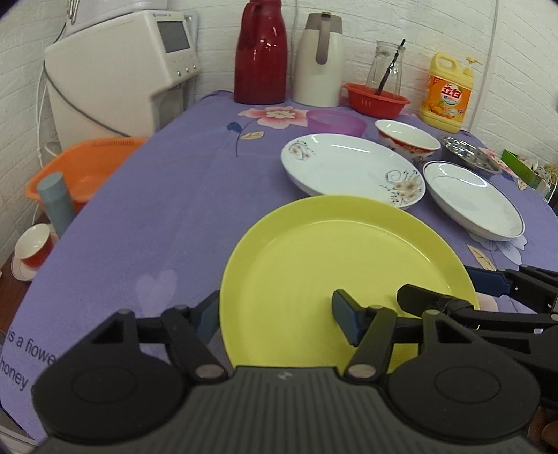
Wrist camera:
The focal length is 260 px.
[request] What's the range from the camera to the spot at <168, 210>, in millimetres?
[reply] About 249 mm.
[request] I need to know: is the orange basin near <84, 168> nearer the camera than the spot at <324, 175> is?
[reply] Nope.
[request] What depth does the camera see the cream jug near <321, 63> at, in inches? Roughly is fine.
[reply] About 20 in.
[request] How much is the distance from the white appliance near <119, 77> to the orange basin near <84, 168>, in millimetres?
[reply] About 281 mm.
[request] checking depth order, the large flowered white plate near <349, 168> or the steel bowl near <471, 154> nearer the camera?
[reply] The large flowered white plate.
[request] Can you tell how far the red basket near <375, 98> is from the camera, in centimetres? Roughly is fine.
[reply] About 54 cm.
